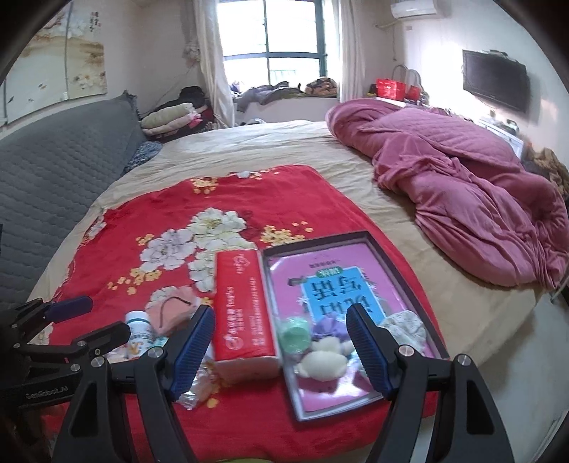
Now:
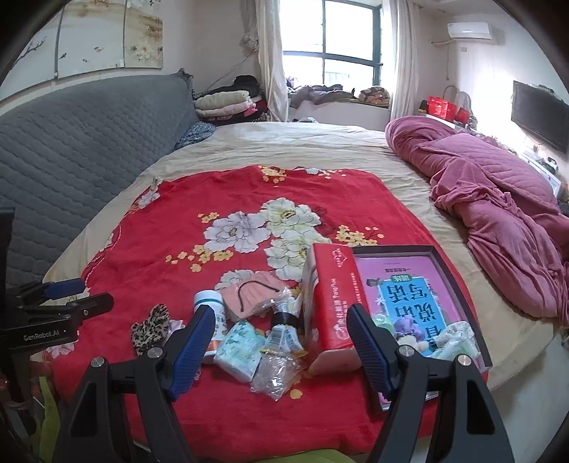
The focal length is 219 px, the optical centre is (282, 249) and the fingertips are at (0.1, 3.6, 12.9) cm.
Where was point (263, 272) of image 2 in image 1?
[183, 287]
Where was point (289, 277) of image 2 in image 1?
[208, 288]
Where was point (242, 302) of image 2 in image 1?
[162, 319]
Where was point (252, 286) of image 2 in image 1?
[172, 302]
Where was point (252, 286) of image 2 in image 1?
[172, 301]
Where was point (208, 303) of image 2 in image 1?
[134, 323]
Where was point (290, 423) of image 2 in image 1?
[209, 431]
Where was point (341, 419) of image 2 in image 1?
[260, 428]
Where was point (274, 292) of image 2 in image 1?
[187, 305]
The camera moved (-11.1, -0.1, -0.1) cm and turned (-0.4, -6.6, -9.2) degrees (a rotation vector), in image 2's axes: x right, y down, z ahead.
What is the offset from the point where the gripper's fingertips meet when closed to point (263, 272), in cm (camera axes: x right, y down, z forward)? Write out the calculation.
Same point in image 1: (183, 287)
Lens distortion: too large to triangulate
Depth by eye ≈ 37.2 cm
Right of the camera ≈ -3.2 cm
Down from the camera ≈ 4.1 cm
Offset = (right, down, depth) - fingertips = (-3.2, 4.1, 37.2) - (0.1, 3.6, 12.9) = (-3.3, 0.5, 24.3) cm
Between the fingers? no
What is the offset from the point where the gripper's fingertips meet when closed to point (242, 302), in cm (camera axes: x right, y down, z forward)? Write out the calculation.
Same point in image 1: (162, 319)
Lens distortion: too large to triangulate
Depth by eye ≈ 32.0 cm
Right of the camera ≈ -6.0 cm
Down from the camera ≈ 8.1 cm
Offset = (right, down, depth) - fingertips = (-6.0, 8.1, 32.0) - (0.1, 3.6, 12.9) = (-6.1, 4.5, 19.1) cm
Between the fingers? no
